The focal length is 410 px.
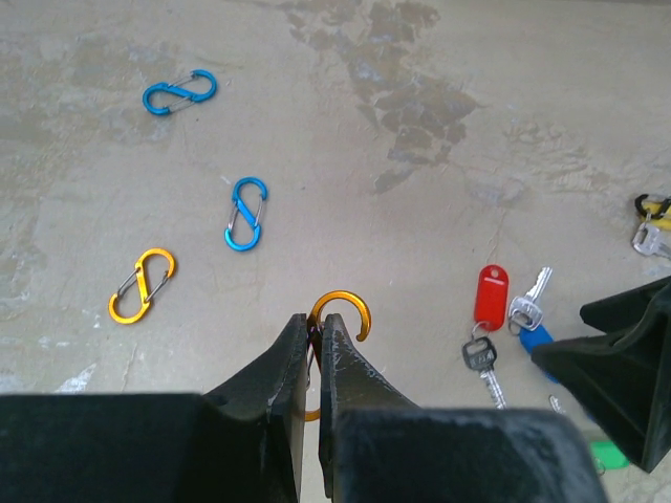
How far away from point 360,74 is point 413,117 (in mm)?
53

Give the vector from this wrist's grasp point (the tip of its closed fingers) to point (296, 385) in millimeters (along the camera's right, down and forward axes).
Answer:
(-1, 2, -63)

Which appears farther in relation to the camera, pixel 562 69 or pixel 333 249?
pixel 562 69

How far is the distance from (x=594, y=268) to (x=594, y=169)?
8.5 centimetres

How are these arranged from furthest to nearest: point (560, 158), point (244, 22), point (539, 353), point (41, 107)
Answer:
point (560, 158)
point (244, 22)
point (41, 107)
point (539, 353)

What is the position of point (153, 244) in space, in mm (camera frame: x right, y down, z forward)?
(-122, -7, 264)

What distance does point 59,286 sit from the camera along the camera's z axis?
0.25 metres

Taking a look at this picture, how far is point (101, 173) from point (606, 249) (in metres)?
0.38

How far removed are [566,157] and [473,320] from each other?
0.528 feet

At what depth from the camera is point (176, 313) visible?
10.15 inches

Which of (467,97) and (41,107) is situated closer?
(41,107)

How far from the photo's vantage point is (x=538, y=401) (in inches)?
11.25

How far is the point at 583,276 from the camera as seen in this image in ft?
1.02

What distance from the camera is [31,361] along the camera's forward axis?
0.24 metres

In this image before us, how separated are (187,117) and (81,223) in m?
0.10

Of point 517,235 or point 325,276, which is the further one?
point 517,235

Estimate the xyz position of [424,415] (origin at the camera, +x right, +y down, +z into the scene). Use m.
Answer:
(0.007, 0.013, 0.032)

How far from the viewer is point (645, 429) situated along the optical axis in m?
0.18

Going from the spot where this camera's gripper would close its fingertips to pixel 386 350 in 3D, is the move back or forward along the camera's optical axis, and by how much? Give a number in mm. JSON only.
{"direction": "forward", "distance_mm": 127}

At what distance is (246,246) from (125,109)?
0.424 ft

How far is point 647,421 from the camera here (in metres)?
0.18

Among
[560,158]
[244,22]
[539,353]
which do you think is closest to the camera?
[539,353]

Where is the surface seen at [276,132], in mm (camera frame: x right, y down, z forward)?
(-47, -88, 294)

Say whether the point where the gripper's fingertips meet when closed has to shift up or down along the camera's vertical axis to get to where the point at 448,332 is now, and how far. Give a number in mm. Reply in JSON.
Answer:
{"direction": "down", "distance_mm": 29}

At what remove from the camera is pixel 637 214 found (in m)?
0.33

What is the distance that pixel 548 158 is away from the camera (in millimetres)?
328

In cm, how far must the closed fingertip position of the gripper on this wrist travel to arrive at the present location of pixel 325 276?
13.1
